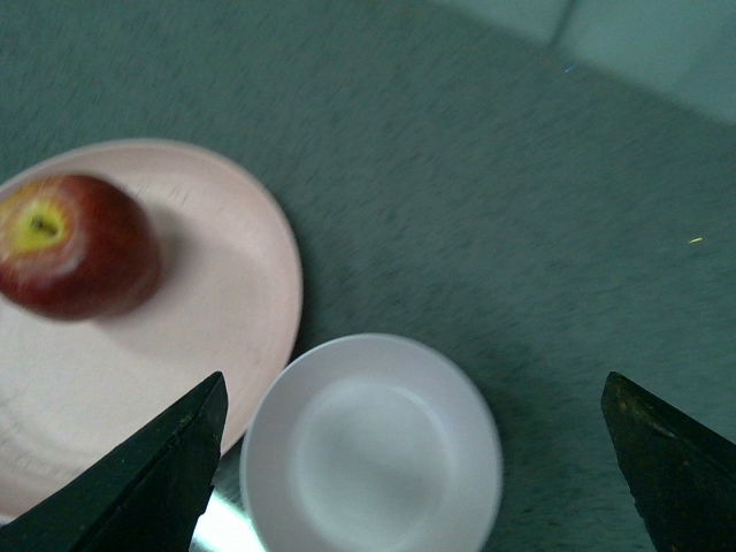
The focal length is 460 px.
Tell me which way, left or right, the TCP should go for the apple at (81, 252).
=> Left
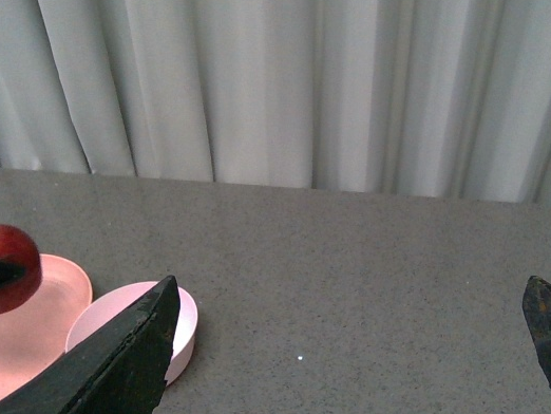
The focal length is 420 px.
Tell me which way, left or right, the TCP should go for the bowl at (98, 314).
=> Left
